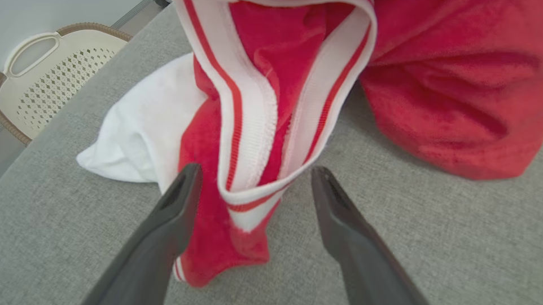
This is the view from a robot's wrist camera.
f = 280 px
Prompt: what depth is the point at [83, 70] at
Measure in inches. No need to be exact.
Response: About 20 in.

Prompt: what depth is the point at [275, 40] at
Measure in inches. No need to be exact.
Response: About 4 in.

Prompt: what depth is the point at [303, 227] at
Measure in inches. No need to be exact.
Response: About 5 in.

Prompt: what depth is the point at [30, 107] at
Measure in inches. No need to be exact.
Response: About 18 in.

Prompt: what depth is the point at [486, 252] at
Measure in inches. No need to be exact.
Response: About 5 in.

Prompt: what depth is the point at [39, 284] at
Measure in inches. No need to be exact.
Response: About 5 in.

